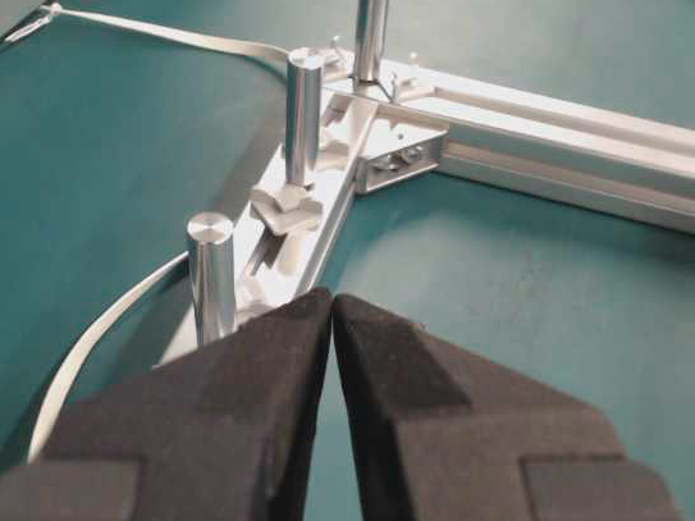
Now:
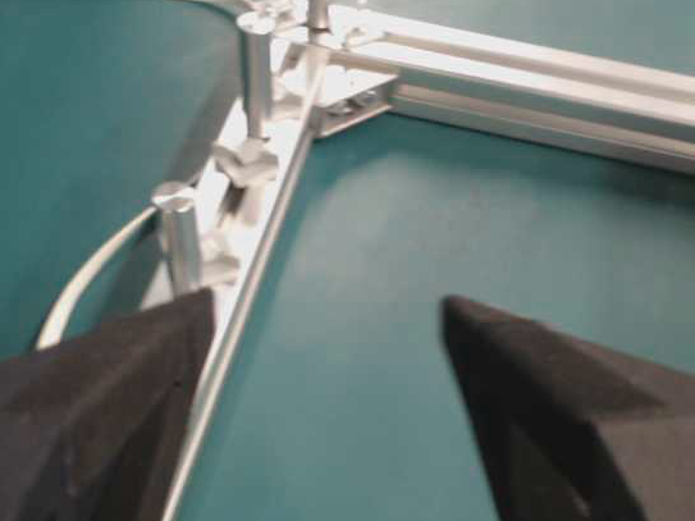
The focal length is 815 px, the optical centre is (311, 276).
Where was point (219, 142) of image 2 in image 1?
[258, 187]
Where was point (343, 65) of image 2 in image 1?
[390, 120]
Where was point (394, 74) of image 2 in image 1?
[443, 130]
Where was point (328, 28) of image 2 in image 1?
[376, 81]
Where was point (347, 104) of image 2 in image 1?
[393, 159]
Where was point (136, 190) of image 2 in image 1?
[160, 241]
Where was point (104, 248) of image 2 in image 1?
[126, 296]
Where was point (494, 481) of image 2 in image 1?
on the gripper
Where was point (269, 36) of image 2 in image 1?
[319, 74]
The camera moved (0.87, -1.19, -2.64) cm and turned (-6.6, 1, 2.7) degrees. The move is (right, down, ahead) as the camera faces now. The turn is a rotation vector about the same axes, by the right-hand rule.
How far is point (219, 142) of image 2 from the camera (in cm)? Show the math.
Match in image 1: (258, 187)
Lens distortion: small
Without the rotation = (258, 187) rotated by (6.6, -1, -2.7) degrees = (236, 93)
Shift in y = 93 − 142 = -49 px
Pixels from centre = 93 − 276 = -183 px
Depth = (focal length × move down − pixels from centre × move ahead) / shift = (815 × (-1.19) − (-183) × (-2.64)) / (-49) = (-969.85 − 483.12) / (-49) = -1452.97 / (-49) = 29.7 cm
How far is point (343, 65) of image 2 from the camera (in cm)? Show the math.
Match in image 1: (390, 120)
Lens distortion: small
Without the rotation = (390, 120) rotated by (6.6, -1, -2.7) degrees = (368, 17)
Shift in y = 17 − 65 = -48 px
Pixels from centre = 17 − 276 = -259 px
Depth = (focal length × move down − pixels from centre × move ahead) / shift = (815 × (-1.19) − (-259) × (-2.64)) / (-48) = (-969.85 − 683.76) / (-48) = -1653.61 / (-48) = 34.5 cm
